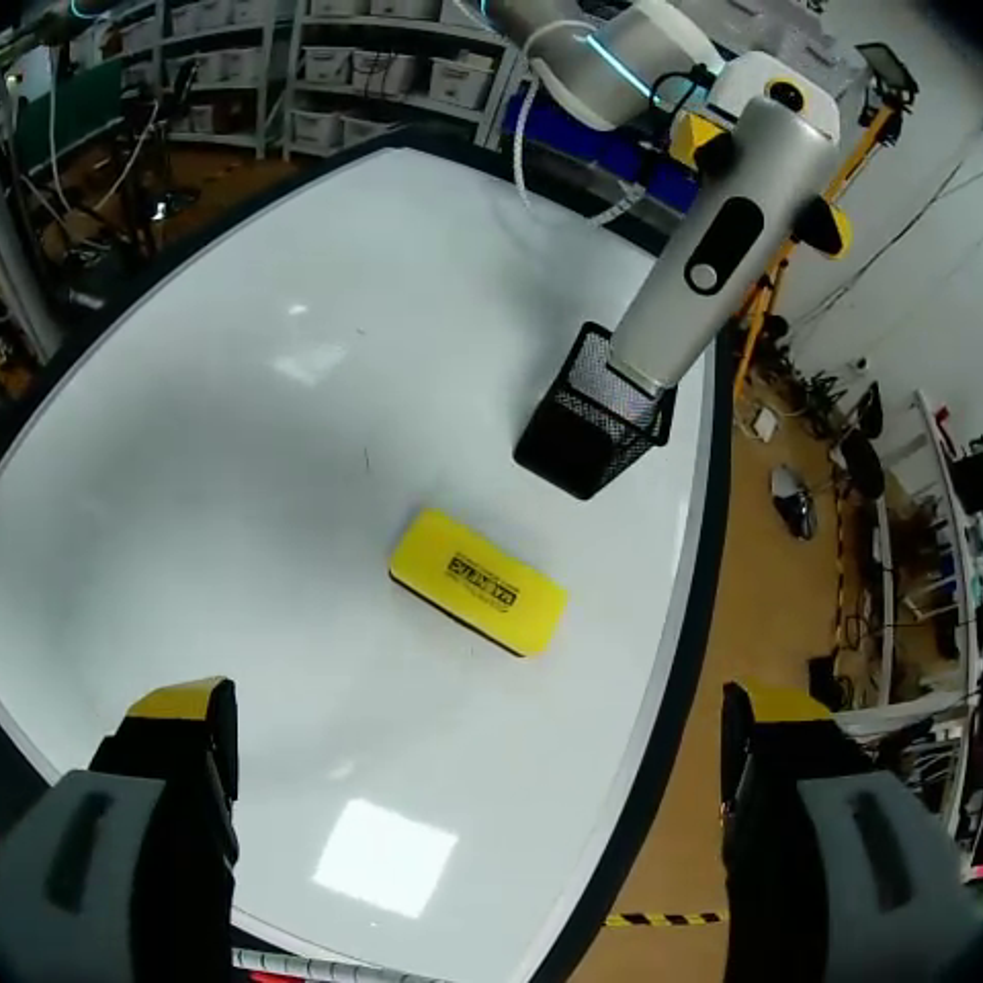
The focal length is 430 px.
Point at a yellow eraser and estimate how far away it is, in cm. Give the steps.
Location: (443, 562)
Endpoints: (405, 537), (553, 631)
Apparent size = sqrt((553 - 405)^2 + (631 - 537)^2) = 175 px
True size ≈ 10.8 cm
Distance from the camera = focal length * true size / apparent size = 430 * 10.8 / 175 = 26.5 cm
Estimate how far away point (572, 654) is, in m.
0.281
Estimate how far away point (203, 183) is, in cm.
153.5
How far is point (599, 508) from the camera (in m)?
0.334
